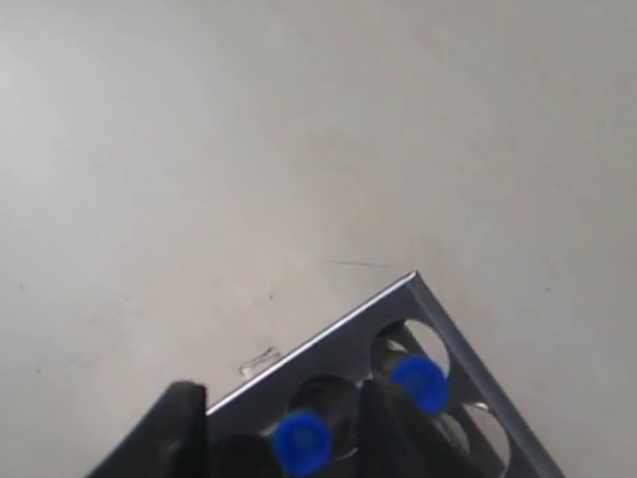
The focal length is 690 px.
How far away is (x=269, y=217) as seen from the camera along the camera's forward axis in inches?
11.09

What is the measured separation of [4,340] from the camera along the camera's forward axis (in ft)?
0.85

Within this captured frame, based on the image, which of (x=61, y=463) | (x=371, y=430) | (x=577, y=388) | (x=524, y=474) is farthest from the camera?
(x=577, y=388)

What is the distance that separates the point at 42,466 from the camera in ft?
0.81

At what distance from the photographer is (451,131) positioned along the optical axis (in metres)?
0.30

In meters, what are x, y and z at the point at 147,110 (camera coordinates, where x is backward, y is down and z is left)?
(-0.292, -0.054, 0.072)

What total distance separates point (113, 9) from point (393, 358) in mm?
212

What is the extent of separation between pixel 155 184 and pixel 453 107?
130 millimetres

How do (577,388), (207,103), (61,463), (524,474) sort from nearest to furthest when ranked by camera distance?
(524,474) → (61,463) → (577,388) → (207,103)

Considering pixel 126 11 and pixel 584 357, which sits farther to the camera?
pixel 126 11

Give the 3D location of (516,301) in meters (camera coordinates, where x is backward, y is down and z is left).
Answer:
(-0.278, 0.025, -0.078)

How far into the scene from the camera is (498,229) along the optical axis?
0.940 ft

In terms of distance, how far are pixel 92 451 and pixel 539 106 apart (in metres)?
0.23

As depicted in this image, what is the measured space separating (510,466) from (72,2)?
10.19 inches

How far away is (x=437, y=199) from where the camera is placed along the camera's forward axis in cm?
28.9

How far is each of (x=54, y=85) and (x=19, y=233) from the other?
66 millimetres

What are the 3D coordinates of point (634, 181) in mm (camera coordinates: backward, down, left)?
(-296, -24, -131)

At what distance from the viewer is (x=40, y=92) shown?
0.29 metres

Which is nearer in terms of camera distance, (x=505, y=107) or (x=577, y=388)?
(x=577, y=388)

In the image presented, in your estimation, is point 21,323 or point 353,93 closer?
point 21,323

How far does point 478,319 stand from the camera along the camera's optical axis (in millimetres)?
275

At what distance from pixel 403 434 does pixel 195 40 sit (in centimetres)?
24.5

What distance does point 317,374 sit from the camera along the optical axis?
17.6cm
